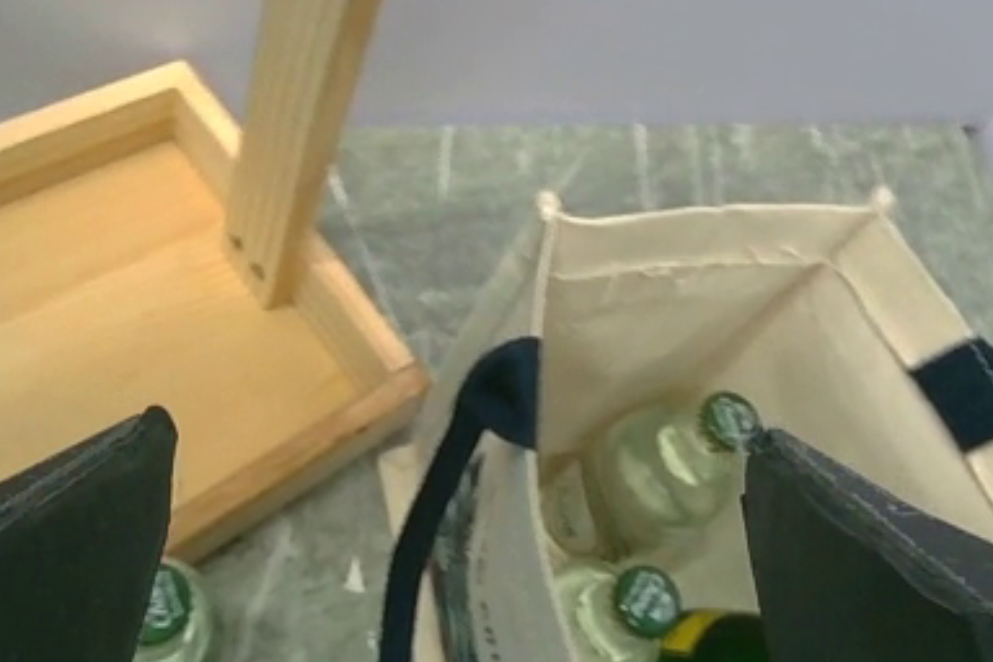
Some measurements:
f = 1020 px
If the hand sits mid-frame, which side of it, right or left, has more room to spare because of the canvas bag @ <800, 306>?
left

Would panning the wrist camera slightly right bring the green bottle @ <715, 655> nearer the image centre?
yes

